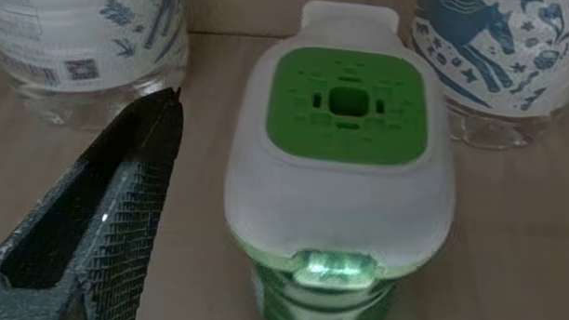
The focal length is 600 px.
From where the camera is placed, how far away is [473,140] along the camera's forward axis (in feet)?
0.799

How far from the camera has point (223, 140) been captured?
0.806 ft

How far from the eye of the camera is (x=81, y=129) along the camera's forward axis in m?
0.245

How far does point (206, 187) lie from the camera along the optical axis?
232 millimetres
